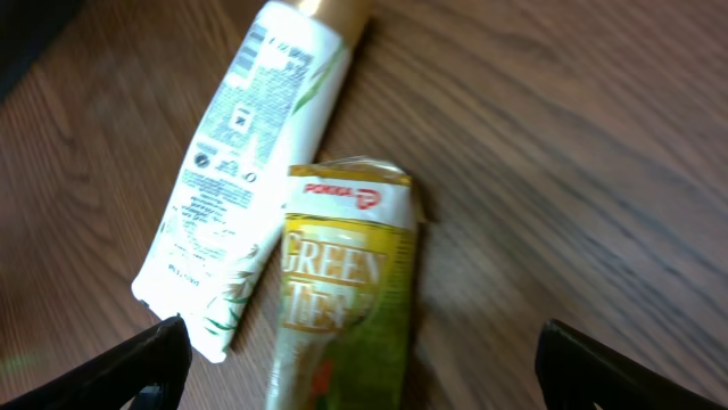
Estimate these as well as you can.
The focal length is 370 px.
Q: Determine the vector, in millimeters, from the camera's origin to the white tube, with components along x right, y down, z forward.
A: [-51, -35, 183]
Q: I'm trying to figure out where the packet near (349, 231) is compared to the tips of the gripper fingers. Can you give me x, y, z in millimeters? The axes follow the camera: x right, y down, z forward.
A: [-4, -24, 48]
